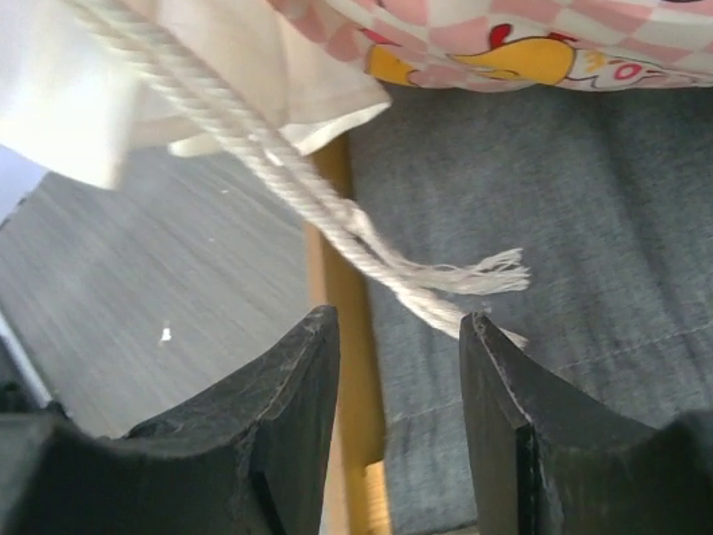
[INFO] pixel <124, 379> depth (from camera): 47 cm
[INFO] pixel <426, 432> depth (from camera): 25 cm
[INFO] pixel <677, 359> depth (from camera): 21 cm
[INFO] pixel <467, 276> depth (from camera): 26 cm
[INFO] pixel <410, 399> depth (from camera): 26 cm
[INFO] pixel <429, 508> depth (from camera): 23 cm
